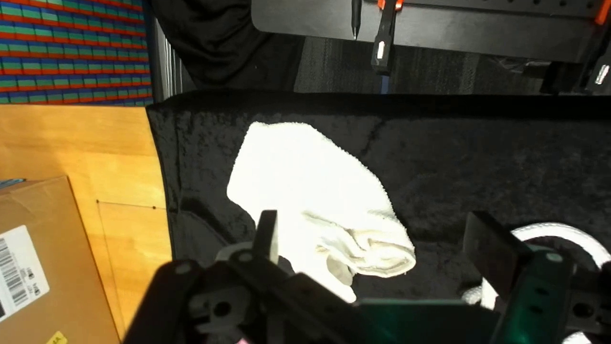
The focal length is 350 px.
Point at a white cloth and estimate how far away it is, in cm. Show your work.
Position in the image: (298, 177)
Opposite edges: (249, 127), (382, 276)
Size in pixels = √((382 − 249)² + (276 − 127)²) = 200 px
Real size ≈ 23.5 cm
Distance from the camera = focal length × real size ÷ size in pixels = 350 × 23.5 ÷ 200 = 41.1 cm
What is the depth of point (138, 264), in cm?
54.8
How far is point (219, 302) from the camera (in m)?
0.111
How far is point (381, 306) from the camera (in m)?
0.093
